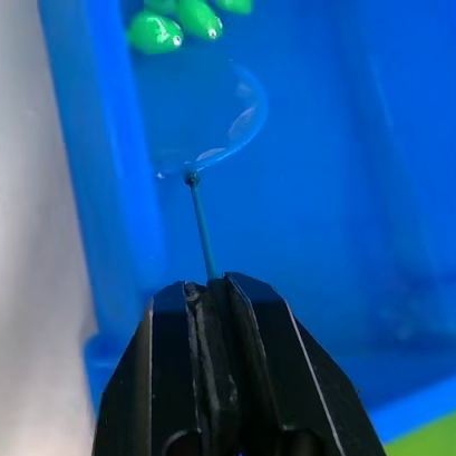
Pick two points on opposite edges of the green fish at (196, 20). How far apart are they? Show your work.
Real size ≈ 1.9 cm
Opposite edges: (178, 20), (220, 20)
Size in the image = 220 - 178 = 42 px
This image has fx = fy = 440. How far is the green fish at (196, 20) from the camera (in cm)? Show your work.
Depth = focal length * real size / size in the image = 440 * 1.9 / 42 = 19.9 cm
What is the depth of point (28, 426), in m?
0.16
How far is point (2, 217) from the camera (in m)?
0.17
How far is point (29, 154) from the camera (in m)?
0.18
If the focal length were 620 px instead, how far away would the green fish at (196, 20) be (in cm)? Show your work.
Depth = focal length * real size / size in the image = 620 * 1.9 / 42 = 28.0 cm
